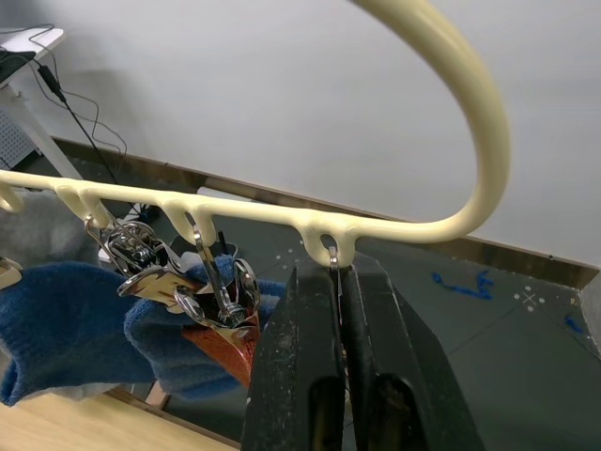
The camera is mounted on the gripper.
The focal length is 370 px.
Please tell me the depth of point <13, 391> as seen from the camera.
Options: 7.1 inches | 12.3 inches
7.1 inches
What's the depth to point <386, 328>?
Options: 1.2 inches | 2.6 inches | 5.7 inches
2.6 inches
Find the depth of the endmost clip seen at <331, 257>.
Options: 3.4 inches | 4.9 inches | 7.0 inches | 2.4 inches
3.4 inches
